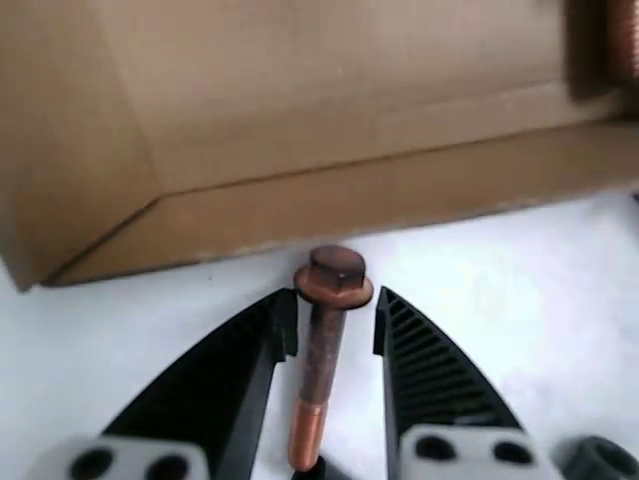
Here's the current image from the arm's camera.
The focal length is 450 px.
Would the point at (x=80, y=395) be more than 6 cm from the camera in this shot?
yep
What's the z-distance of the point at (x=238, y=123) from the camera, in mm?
114 mm
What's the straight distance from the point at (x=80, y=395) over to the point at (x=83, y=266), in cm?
8.9 cm
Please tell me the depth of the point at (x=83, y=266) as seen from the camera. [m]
0.076 m
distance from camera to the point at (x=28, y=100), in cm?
7.4 cm
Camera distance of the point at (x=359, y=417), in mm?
145 mm
